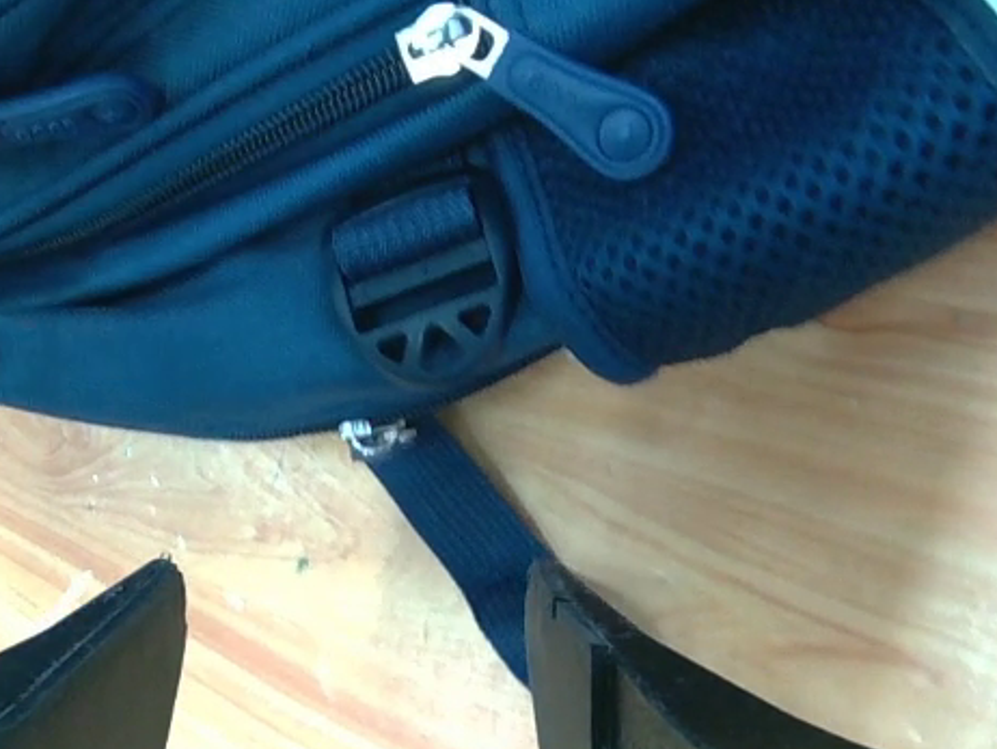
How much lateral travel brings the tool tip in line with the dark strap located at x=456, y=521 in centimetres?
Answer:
right: 2.2
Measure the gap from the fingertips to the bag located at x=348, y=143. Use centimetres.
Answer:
7.4
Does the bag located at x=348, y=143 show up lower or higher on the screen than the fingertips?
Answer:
higher
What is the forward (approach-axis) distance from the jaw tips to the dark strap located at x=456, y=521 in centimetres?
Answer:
5.3
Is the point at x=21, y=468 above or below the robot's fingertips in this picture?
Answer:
above
